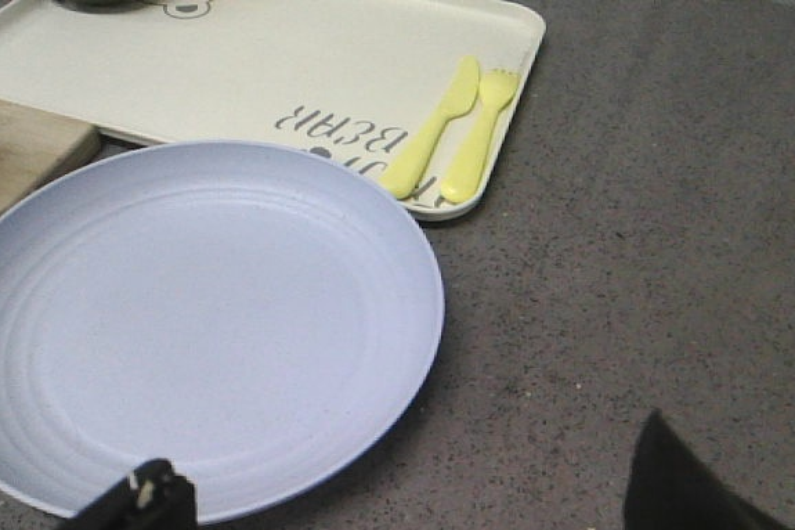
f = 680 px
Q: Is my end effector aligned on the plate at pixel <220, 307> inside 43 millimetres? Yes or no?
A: No.
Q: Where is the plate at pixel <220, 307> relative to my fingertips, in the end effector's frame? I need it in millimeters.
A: left: 92; down: 46; forward: 225
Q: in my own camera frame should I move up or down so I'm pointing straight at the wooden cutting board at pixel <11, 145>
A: up
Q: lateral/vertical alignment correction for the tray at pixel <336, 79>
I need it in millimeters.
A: left: 46; up: 58
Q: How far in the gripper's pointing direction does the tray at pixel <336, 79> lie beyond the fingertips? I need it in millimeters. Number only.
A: 411
